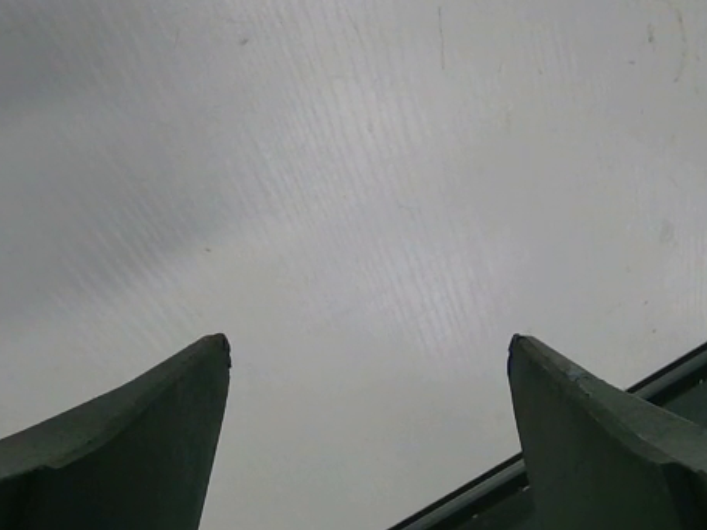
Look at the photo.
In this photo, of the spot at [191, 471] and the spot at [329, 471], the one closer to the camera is the spot at [191, 471].
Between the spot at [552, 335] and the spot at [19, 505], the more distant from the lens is the spot at [552, 335].
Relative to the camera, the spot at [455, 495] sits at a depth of 391mm.
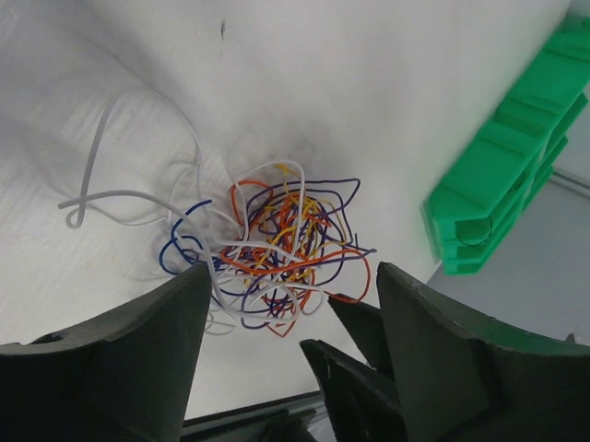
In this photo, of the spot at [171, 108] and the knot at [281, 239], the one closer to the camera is the spot at [171, 108].
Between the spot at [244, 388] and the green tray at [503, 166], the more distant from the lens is the green tray at [503, 166].
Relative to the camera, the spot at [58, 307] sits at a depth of 182mm.
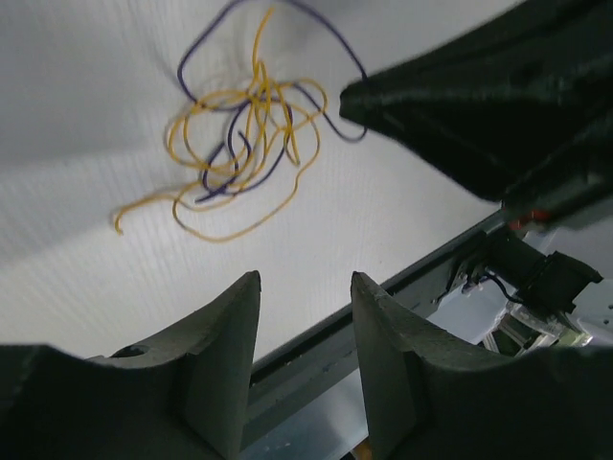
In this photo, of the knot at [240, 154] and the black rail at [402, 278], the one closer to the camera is the knot.
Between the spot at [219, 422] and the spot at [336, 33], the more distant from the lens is the spot at [336, 33].
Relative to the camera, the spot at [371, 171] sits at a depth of 275mm.
